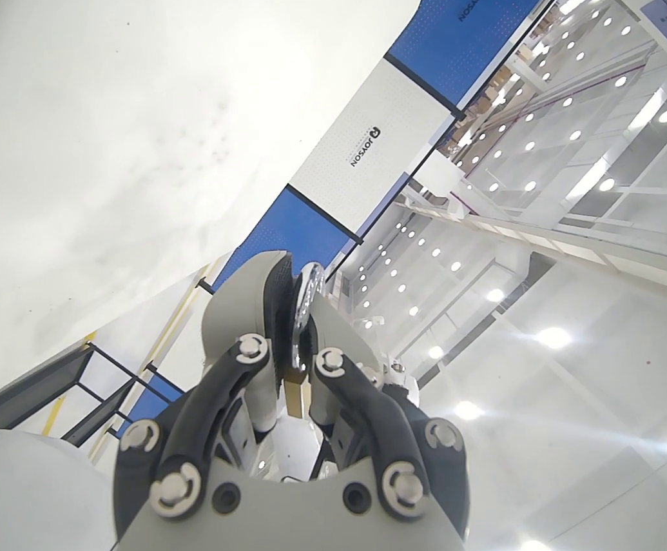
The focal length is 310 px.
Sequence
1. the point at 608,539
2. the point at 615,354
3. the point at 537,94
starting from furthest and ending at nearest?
the point at 537,94 > the point at 615,354 > the point at 608,539

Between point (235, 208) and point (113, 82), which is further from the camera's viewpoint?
point (235, 208)

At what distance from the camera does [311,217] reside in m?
3.308

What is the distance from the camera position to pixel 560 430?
7.073 m

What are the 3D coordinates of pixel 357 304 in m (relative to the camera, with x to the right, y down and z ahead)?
(0.934, 1.162, 12.378)

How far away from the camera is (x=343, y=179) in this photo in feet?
10.279

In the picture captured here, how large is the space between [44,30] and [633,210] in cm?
1036.1

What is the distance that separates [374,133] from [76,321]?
3.102 meters

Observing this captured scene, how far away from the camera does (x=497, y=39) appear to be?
2655 millimetres

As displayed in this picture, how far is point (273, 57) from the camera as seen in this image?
9.35 inches

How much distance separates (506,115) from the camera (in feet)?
37.639

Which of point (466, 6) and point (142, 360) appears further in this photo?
point (142, 360)

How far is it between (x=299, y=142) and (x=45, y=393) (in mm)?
2339

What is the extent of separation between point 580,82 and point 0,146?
13.132 m

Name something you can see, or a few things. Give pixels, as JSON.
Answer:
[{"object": "silver shackle", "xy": [305, 290]}, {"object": "lock", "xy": [298, 390]}]

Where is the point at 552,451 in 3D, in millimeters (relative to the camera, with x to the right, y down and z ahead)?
(4922, 3931, 6992)

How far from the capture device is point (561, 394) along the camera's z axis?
7381 millimetres

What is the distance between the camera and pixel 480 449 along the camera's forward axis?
8051 millimetres
